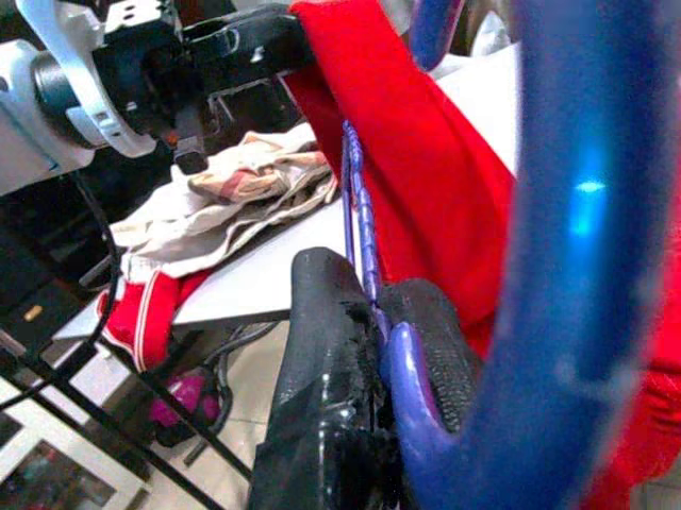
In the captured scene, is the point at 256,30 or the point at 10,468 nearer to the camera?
the point at 256,30

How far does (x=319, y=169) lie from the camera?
25.13 inches

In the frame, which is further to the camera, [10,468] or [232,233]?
[10,468]

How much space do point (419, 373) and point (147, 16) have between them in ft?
0.636

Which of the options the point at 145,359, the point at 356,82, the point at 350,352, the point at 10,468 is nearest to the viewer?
the point at 350,352

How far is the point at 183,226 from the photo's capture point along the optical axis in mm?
621

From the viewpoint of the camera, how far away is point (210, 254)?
0.653 m

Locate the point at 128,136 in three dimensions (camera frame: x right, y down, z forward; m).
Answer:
(-0.101, -0.054, 0.200)

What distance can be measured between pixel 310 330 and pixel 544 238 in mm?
38

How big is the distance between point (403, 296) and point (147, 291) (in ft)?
1.963

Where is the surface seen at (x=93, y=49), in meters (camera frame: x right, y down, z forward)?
(-0.108, -0.088, 0.184)

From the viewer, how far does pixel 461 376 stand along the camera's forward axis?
0.060 meters

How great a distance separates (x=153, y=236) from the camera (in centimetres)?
63.0

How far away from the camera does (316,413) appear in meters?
0.056

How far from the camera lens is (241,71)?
0.662 feet

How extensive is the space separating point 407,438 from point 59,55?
0.204 m

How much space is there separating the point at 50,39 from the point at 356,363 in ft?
0.639

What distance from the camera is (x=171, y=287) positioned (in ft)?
2.057

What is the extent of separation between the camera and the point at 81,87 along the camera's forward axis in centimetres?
18.3

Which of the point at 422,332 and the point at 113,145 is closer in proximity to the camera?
the point at 422,332

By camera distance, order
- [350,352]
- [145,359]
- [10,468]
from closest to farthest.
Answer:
[350,352]
[145,359]
[10,468]

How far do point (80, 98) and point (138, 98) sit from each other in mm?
24

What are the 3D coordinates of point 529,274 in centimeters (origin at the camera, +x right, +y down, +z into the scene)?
(2.1, 0.3, 4.7)
